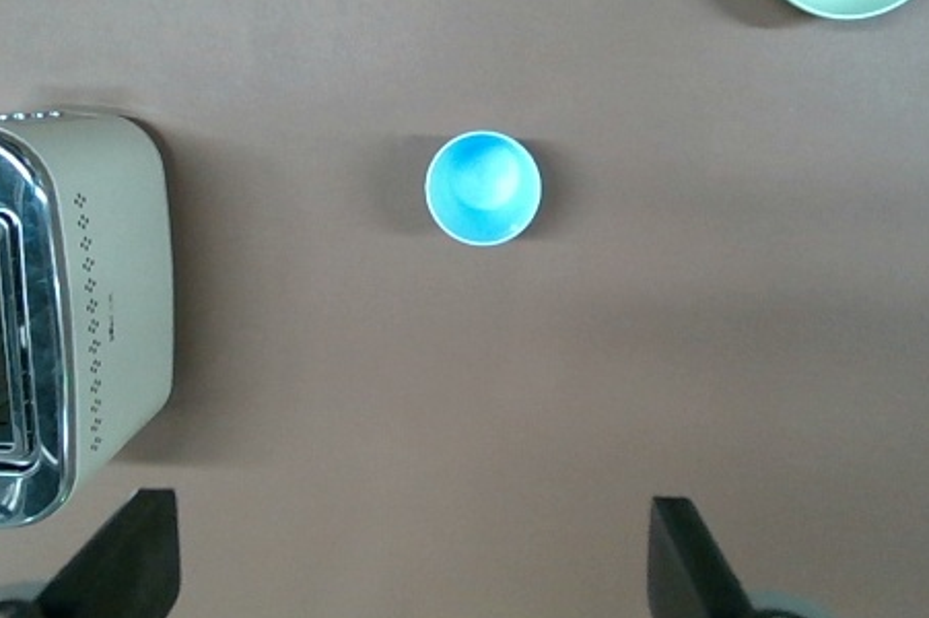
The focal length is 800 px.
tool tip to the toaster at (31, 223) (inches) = 15.0
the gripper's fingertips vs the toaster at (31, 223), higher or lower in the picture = lower
